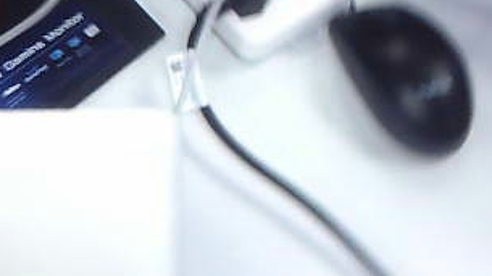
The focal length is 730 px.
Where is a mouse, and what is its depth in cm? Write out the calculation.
Pixel: (402, 79)
Opposite edges: (368, 8), (454, 148)
Size in the image = sqrt((454 - 368)^2 + (148 - 8)^2) = 164 px
True size: about 9.8 cm
Distance = focal length * true size / size in the image = 730 * 9.8 / 164 = 43.6 cm
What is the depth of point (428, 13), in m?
0.495
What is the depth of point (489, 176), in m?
0.428
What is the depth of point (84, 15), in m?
0.481
